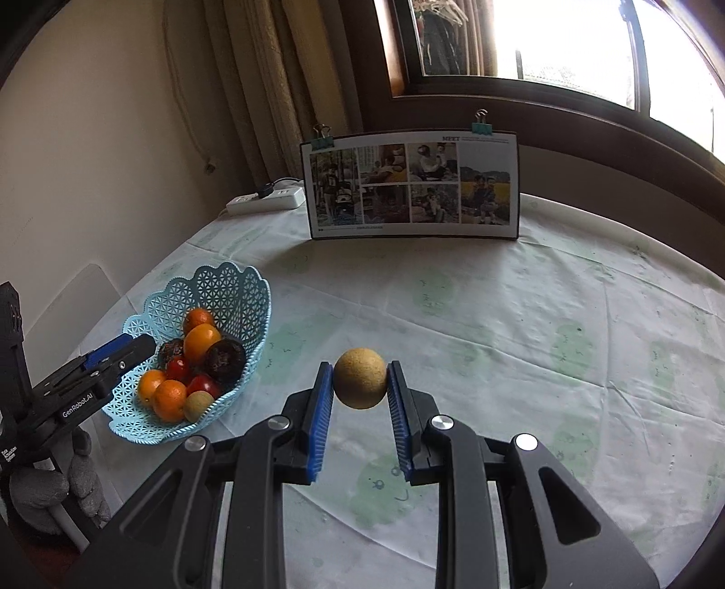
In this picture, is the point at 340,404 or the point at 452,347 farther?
the point at 452,347

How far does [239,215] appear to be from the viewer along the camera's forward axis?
1.804ft

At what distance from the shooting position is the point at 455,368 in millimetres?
213

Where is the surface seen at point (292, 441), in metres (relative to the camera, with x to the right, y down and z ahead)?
(-0.021, 0.043, 0.075)

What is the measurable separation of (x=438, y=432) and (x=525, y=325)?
204 mm

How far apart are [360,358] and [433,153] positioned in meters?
0.300

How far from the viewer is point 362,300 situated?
0.291m

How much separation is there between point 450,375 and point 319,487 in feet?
0.433

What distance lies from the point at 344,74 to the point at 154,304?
77.6 centimetres

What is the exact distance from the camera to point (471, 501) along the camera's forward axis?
0.156 feet

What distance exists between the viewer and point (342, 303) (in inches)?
11.56

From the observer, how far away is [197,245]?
0.489 metres

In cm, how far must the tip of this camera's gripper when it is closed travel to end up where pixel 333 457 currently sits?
9.2

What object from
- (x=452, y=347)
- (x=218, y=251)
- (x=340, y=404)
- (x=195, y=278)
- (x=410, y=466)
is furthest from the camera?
(x=218, y=251)

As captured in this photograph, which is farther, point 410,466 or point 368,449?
point 368,449

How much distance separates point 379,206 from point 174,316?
30.1cm

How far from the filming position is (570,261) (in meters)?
0.277

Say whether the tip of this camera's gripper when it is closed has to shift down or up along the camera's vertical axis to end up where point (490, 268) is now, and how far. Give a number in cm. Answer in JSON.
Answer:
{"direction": "up", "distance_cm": 7.1}

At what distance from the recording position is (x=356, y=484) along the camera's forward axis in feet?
0.519

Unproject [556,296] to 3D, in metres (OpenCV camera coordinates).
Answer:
(0.209, -0.003, 0.245)

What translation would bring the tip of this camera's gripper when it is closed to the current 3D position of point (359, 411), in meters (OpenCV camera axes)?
(-0.002, 0.049, 0.071)

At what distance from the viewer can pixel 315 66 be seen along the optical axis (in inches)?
21.82

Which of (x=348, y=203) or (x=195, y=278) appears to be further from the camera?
(x=348, y=203)

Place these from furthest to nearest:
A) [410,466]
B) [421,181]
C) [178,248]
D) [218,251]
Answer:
[178,248] → [218,251] → [421,181] → [410,466]

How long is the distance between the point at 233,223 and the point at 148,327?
31.9 centimetres

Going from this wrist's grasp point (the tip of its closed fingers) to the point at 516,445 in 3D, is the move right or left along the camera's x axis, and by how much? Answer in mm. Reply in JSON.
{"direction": "right", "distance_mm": 45}

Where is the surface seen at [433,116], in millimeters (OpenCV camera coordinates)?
(198, -492, 617)
